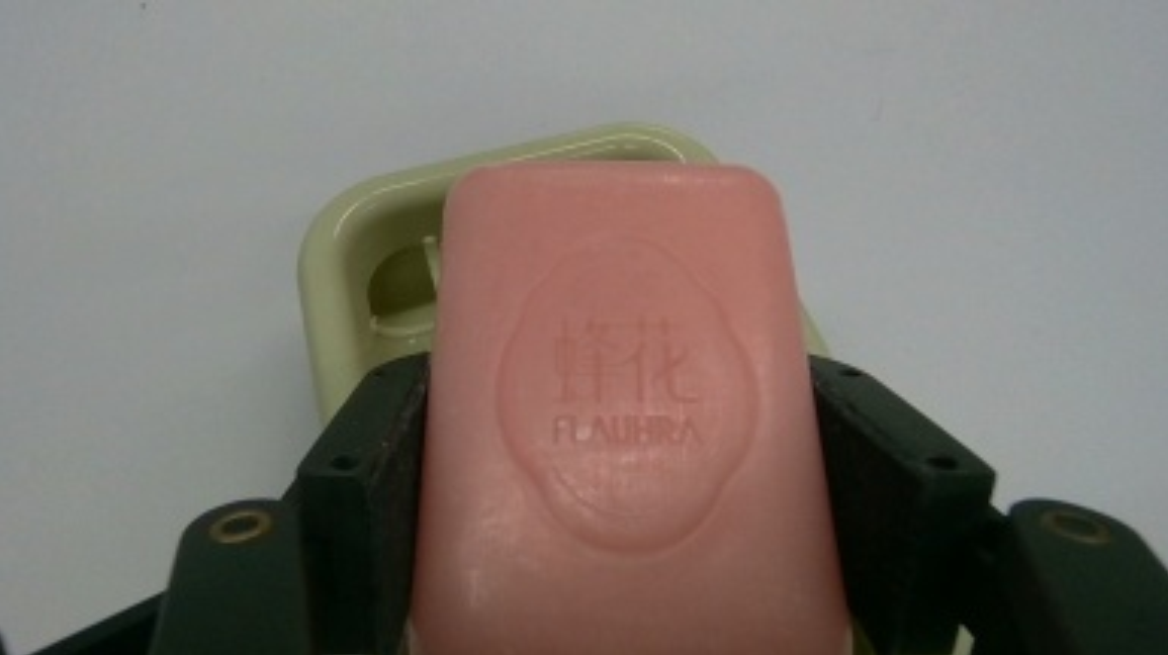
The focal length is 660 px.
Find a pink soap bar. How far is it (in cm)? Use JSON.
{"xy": [632, 589], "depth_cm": 6.8}
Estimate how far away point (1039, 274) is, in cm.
15.9
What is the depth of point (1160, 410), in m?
0.144
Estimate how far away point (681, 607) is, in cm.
6.8
